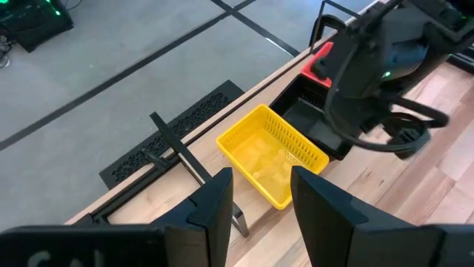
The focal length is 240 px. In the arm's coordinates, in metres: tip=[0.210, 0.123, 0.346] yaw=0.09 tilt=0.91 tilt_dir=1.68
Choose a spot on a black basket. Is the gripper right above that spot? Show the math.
Black basket: at (298, 104)
Spot straight below the gripper: (251, 257)
Error right in the image ~ 0.108 m
Error up in the image ~ 0.288 m
Image right, in the arm's axes = (cos(yaw), sin(yaw)) = (cos(0.09), sin(0.09)) = (0.996, 0.090)
Image up, in the arm's axes = (-sin(yaw), cos(yaw)) = (-0.090, 0.996)
Move = error right * image right + error up * image up = 0.108 * (0.996, 0.090) + 0.288 * (-0.090, 0.996) = (0.082, 0.297) m
Goal = tip + move = (0.210, 0.123) + (0.082, 0.297) = (0.292, 0.420) m
Distance to move = sqrt(0.082**2 + 0.297**2) = 0.308 m
Lined up (within 0.02 m)? 0.308 >= 0.02, so no
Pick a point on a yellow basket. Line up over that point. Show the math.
Yellow basket: at (264, 145)
Spot straight below the gripper: (251, 257)
Error right in the image ~ 0.028 m
Error up in the image ~ 0.187 m
Image right, in the arm's axes = (cos(yaw), sin(yaw)) = (cos(0.09), sin(0.09)) = (0.996, 0.090)
Image up, in the arm's axes = (-sin(yaw), cos(yaw)) = (-0.090, 0.996)
Move = error right * image right + error up * image up = 0.028 * (0.996, 0.090) + 0.187 * (-0.090, 0.996) = (0.011, 0.189) m
Goal = tip + move = (0.210, 0.123) + (0.011, 0.189) = (0.221, 0.312) m
Distance to move = sqrt(0.011**2 + 0.189**2) = 0.189 m
Already lined up (within 0.02 m)? 0.189 >= 0.02, so no
